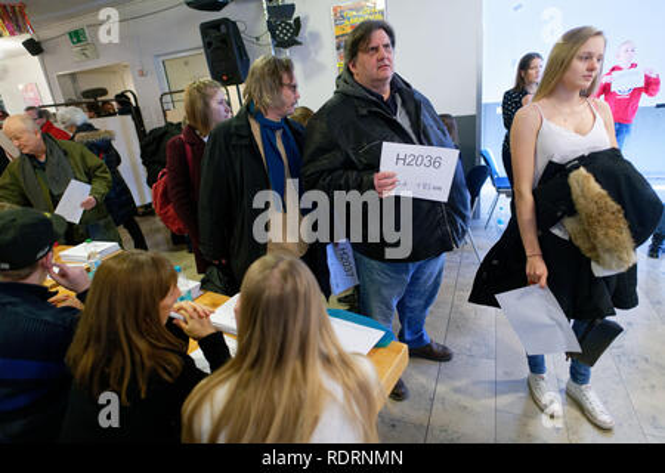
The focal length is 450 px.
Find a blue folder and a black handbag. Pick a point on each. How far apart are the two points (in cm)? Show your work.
Blue folder: pixel (365, 322), depth ~ 156.3 cm
Black handbag: pixel (596, 340), depth ~ 176.1 cm
Gap across the image ~ 93.0 cm
Depth gap = 176.1 - 156.3 = 19.8 cm
Distance = sqrt(gap across the image**2 + depth gap**2) = sqrt(93.0**2 + 19.8**2) = 95.1 cm
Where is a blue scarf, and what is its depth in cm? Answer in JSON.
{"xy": [275, 151], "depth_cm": 199.1}
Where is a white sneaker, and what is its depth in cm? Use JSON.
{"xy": [590, 404], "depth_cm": 201.3}
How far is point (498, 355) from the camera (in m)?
2.518
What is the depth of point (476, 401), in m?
2.195
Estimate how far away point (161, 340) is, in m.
1.262
